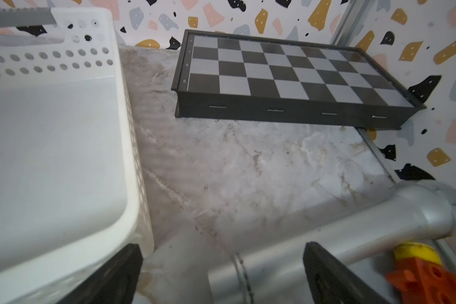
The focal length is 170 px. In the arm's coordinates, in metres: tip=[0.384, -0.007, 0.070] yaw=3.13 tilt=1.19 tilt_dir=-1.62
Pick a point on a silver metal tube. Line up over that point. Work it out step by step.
Silver metal tube: pixel (415, 214)
Going straight down, the gripper lands at: (219, 264)
Gap right in the picture ~ 0.161 m
Gap up in the picture ~ 0.034 m
Picture right, in the arm's axes = (cos(yaw), sin(yaw)) = (cos(3.13), sin(3.13)) = (-1.000, 0.012)
Picture up, in the arm's axes = (-sin(yaw), cos(yaw)) = (-0.012, -1.000)
Move = gap right * picture right + gap up * picture up = 0.161 * (-1.000, 0.012) + 0.034 * (-0.012, -1.000) = (-0.161, -0.032) m
New position = tip + move = (0.384, -0.007) + (-0.161, -0.032) = (0.223, -0.039) m
Distance to move = sqrt((-0.161)**2 + (-0.032)**2) = 0.164 m
Already lined up (within 0.02 m)? 0.164 >= 0.02, so no
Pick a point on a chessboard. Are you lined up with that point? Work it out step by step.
Chessboard: pixel (256, 71)
Going straight down, the gripper lands at: (219, 264)
Gap right in the picture ~ 0.048 m
Gap up in the picture ~ 0.230 m
Picture right, in the arm's axes = (cos(yaw), sin(yaw)) = (cos(3.13), sin(3.13)) = (-1.000, 0.012)
Picture up, in the arm's axes = (-sin(yaw), cos(yaw)) = (-0.012, -1.000)
Move = gap right * picture right + gap up * picture up = 0.048 * (-1.000, 0.012) + 0.230 * (-0.012, -1.000) = (-0.051, -0.229) m
New position = tip + move = (0.384, -0.007) + (-0.051, -0.229) = (0.333, -0.236) m
Distance to move = sqrt((-0.051)**2 + (-0.229)**2) = 0.235 m
Lined up (within 0.02 m)? 0.235 >= 0.02, so no
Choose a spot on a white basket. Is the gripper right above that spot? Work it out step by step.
White basket: pixel (58, 220)
Going straight down, the gripper lands at: (219, 264)
Gap right in the picture ~ -0.138 m
Gap up in the picture ~ 0.031 m
Picture right, in the arm's axes = (cos(yaw), sin(yaw)) = (cos(3.13), sin(3.13)) = (-1.000, 0.012)
Picture up, in the arm's axes = (-sin(yaw), cos(yaw)) = (-0.012, -1.000)
Move = gap right * picture right + gap up * picture up = -0.138 * (-1.000, 0.012) + 0.031 * (-0.012, -1.000) = (0.138, -0.033) m
New position = tip + move = (0.384, -0.007) + (0.138, -0.033) = (0.522, -0.040) m
Distance to move = sqrt(0.138**2 + (-0.033)**2) = 0.142 m
Lined up (within 0.02 m)? 0.142 >= 0.02, so no
